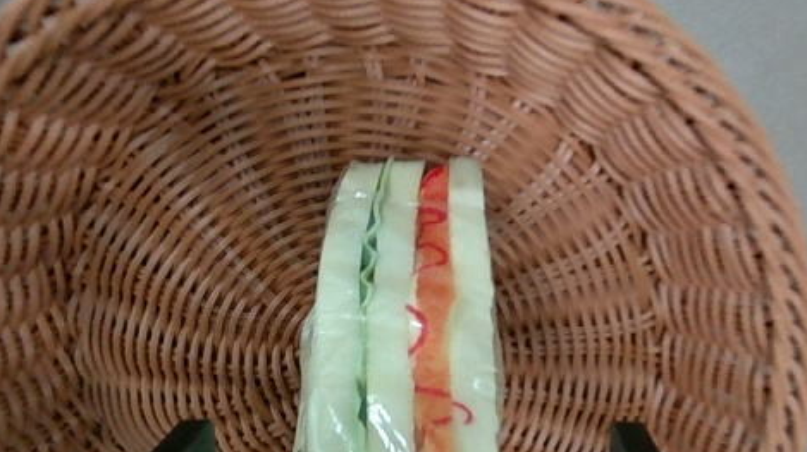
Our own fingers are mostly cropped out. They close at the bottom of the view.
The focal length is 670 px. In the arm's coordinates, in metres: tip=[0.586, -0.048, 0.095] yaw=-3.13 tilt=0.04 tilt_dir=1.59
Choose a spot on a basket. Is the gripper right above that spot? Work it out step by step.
Basket: at (136, 145)
Where the gripper would land: (418, 432)
Offset right in the image: about -0.102 m
Offset up in the image: about 0.063 m
Image right, in the arm's axes = (cos(yaw), sin(yaw)) = (cos(-3.13), sin(-3.13)) = (-1.000, -0.012)
Image up, in the arm's axes = (-sin(yaw), cos(yaw)) = (0.012, -1.000)
Move = offset right * image right + offset up * image up = -0.102 * (-1.000, -0.012) + 0.063 * (0.012, -1.000) = (0.103, -0.062) m
New position = tip + move = (0.586, -0.048) + (0.103, -0.062) = (0.689, -0.110) m
Length of the move = sqrt(0.103^2 + (-0.062)^2) = 0.120 m
Lined up (within 0.02 m)? 0.120 >= 0.02, so no
